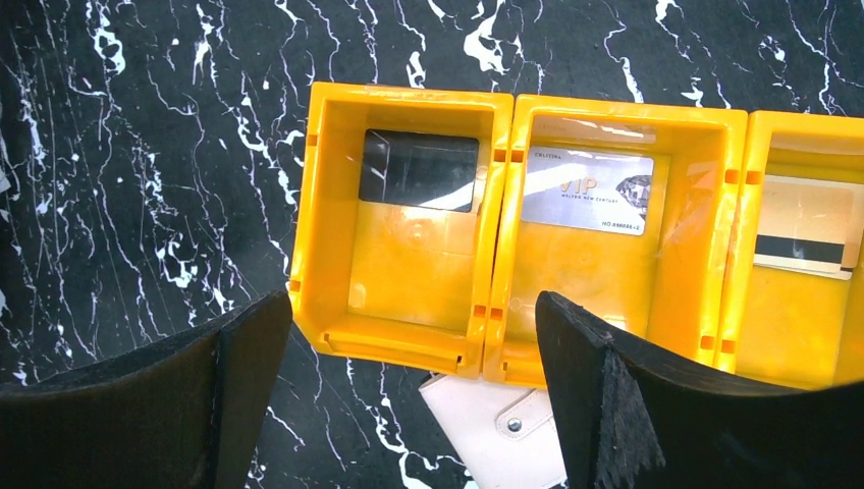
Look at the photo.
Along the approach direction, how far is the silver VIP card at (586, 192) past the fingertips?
Approximately 146 millimeters.
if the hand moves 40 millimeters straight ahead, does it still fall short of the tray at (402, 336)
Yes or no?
Yes
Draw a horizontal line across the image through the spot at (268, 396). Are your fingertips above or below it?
In the image, the fingertips are above the spot at (268, 396).
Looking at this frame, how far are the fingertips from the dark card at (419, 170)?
195 millimeters from the fingertips.
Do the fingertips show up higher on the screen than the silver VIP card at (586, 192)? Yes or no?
No.
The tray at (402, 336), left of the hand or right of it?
Hmm, left.
